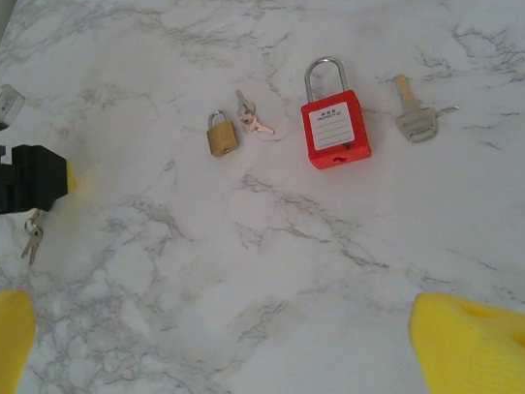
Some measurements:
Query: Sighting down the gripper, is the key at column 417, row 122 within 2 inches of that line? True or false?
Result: false
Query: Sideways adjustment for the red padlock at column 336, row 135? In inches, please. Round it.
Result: 3 inches right
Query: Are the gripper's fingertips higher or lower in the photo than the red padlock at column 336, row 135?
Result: lower
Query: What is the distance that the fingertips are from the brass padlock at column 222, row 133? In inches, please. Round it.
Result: 9 inches
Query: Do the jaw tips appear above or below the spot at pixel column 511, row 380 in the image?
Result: above
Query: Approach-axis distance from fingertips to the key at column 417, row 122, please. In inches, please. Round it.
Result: 7 inches
